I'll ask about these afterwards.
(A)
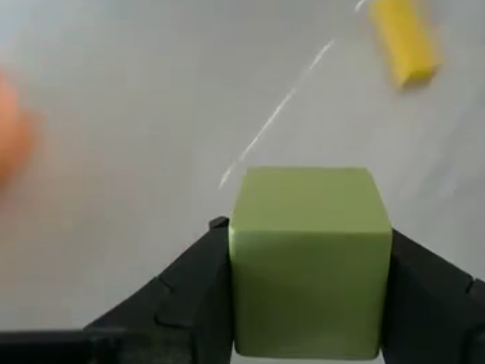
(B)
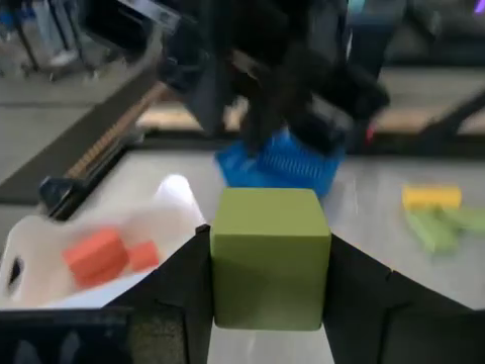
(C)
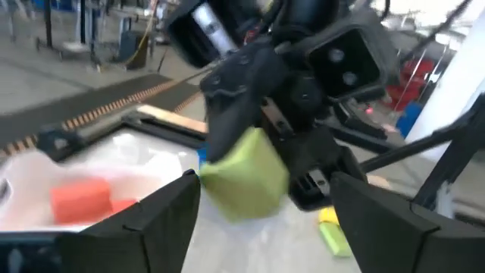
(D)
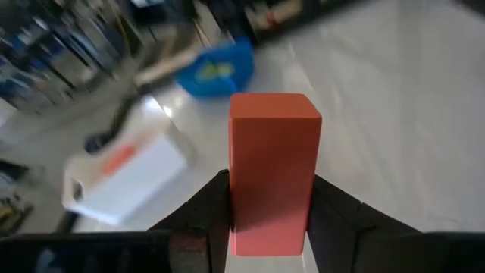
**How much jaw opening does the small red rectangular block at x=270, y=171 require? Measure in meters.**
0.029

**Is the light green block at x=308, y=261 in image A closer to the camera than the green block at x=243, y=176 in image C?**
Yes.

